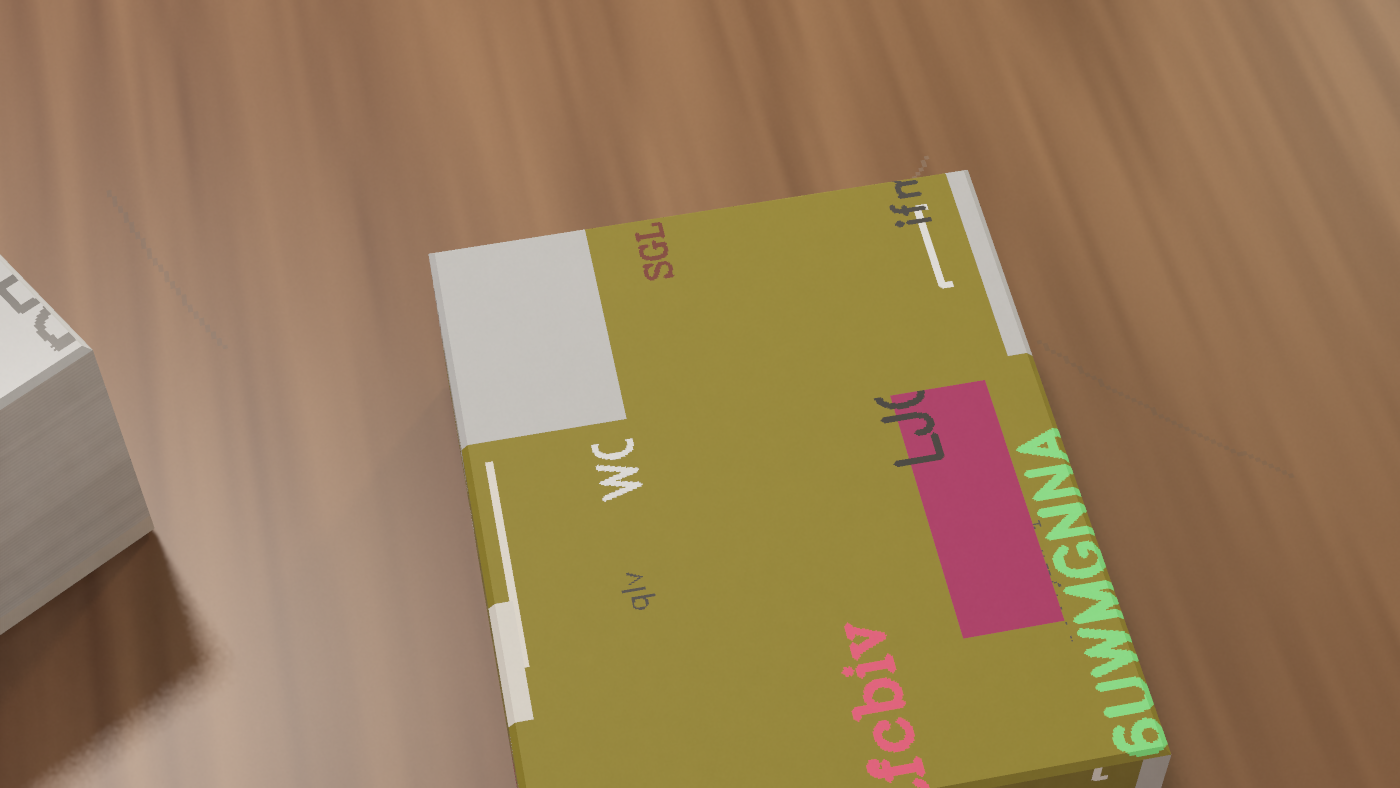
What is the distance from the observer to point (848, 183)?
35.6cm

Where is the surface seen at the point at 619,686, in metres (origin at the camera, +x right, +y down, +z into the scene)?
(-0.009, 0.033, 0.275)

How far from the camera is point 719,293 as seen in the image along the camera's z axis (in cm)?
30.8

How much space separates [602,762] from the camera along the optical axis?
269mm

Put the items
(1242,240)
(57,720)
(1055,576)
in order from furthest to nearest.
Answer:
(1242,240) → (57,720) → (1055,576)

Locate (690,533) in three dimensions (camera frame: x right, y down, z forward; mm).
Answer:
(-1, 16, 287)

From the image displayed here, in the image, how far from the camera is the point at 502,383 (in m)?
0.300

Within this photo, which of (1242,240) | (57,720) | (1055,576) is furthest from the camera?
(1242,240)

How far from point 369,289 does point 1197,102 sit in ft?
0.414

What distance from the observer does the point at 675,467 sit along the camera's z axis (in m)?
0.292

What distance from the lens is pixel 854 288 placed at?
0.308 metres

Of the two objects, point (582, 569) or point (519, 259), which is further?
point (519, 259)

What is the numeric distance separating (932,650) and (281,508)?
9.5cm

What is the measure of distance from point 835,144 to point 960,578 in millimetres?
98

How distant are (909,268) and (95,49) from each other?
0.140 m

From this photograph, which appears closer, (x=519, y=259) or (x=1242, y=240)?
(x=519, y=259)

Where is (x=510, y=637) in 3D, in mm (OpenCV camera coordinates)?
(-22, 28, 278)

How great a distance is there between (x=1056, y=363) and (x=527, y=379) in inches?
3.12

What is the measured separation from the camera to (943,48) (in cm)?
37.2

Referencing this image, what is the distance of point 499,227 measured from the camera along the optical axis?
1.154 ft

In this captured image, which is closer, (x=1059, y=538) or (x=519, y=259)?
(x=1059, y=538)

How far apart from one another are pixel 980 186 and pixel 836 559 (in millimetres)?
90

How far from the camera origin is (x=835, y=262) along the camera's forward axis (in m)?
0.311
